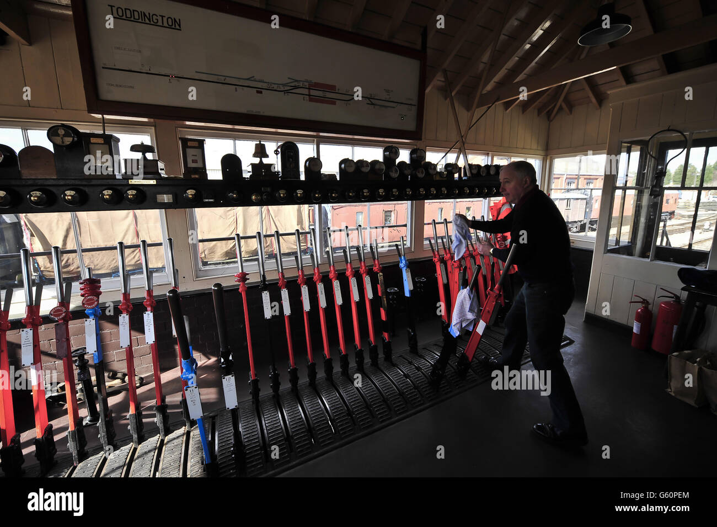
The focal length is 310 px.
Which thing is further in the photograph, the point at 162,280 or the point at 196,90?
the point at 162,280

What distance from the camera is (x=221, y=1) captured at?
2.10 meters

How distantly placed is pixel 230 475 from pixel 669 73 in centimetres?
657

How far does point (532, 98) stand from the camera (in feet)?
18.3

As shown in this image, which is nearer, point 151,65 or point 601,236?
point 151,65

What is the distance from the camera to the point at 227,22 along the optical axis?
2148mm

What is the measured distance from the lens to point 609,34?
2.66 metres

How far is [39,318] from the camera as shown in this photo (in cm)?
197

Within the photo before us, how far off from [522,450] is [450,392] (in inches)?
28.4

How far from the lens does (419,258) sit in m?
5.00

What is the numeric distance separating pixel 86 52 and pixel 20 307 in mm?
2672

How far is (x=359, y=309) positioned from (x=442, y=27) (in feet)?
11.9

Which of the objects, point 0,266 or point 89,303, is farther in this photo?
point 0,266

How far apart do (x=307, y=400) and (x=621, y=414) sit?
2703mm

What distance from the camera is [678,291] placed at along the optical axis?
362cm

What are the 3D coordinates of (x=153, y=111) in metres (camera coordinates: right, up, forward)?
(-1.35, 1.00, 2.04)

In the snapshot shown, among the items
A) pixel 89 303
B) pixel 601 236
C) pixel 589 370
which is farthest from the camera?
pixel 601 236

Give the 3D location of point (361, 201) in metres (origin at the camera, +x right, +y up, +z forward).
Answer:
(0.03, 0.60, 3.02)

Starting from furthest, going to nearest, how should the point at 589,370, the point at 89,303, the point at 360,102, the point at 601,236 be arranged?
the point at 601,236 > the point at 589,370 > the point at 360,102 > the point at 89,303

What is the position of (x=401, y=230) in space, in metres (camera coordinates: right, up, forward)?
(0.69, 0.52, 4.96)

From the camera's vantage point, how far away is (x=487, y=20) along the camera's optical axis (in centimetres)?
381

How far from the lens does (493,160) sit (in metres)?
5.75
